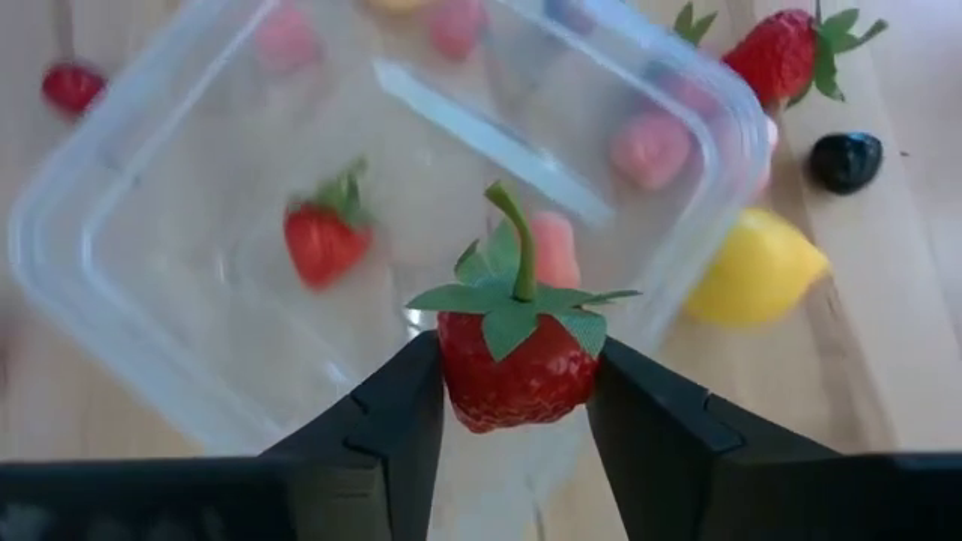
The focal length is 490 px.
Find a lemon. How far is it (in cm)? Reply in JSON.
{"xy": [767, 265], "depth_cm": 16.5}
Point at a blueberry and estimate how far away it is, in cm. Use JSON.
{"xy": [847, 152], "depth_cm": 18.6}
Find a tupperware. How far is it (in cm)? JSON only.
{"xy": [148, 256], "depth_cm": 20.6}
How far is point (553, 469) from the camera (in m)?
0.19
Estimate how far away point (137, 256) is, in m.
0.21
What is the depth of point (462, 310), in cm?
9.9
